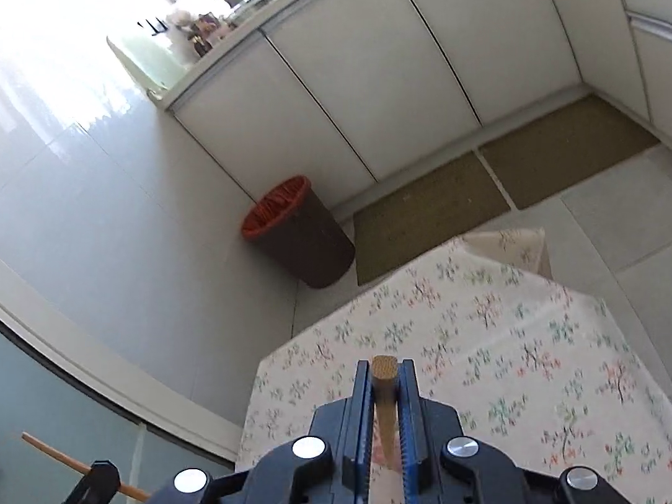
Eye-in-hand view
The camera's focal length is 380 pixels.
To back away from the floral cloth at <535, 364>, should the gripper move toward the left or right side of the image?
left
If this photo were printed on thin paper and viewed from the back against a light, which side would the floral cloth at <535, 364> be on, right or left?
left
